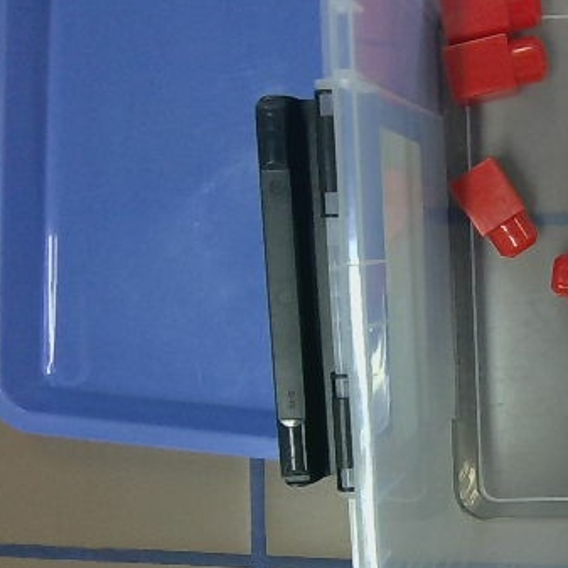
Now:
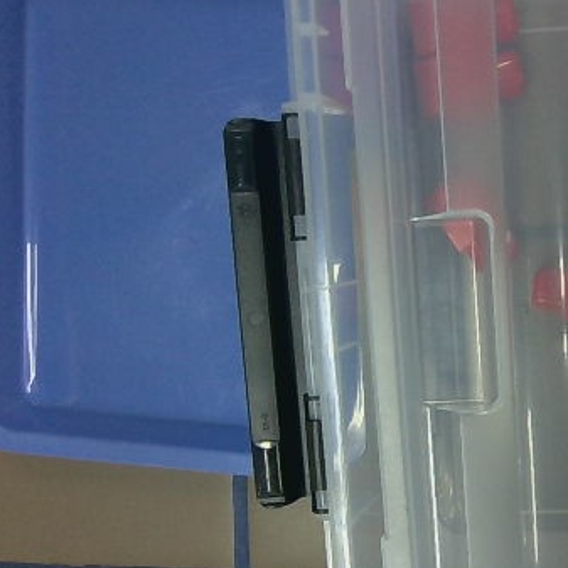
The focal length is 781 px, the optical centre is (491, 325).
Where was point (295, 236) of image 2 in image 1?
[326, 214]
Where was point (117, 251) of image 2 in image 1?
[138, 234]
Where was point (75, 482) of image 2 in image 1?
[92, 465]
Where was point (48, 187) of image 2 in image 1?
[69, 169]
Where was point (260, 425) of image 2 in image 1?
[286, 403]
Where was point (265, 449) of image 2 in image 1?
[290, 427]
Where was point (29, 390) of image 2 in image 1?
[48, 371]
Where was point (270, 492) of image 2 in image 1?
[295, 471]
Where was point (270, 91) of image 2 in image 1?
[294, 75]
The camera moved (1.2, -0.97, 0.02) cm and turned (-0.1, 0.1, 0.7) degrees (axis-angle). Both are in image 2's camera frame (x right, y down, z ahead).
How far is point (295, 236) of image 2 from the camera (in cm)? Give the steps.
Match in image 1: (326, 214)
Lens distortion: small
Corrected for the turn = (326, 214) rotated by (0.1, -0.1, -0.7) degrees = (323, 215)
Parallax in x = 323 - 295 = 28 px
Pixels from centre = 323 - 491 = -168 px
Depth = (focal length · move right - pixels from centre · move ahead) / parallax = (781 · 1.2 - (-168) · 0.02) / 28 = (937.2 - (-3.36)) / 28 = 940.56 / 28 = 33.6 cm
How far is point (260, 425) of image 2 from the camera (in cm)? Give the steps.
Match in image 1: (286, 403)
Lens distortion: small
Corrected for the turn = (286, 403) rotated by (0.1, -0.1, -0.7) degrees = (286, 404)
Parallax in x = 286 - 260 = 26 px
Pixels from centre = 286 - 491 = -205 px
Depth = (focal length · move right - pixels from centre · move ahead) / parallax = (781 · 1.2 - (-205) · 0.02) / 26 = (937.2 - (-4.1)) / 26 = 941.3 / 26 = 36.2 cm
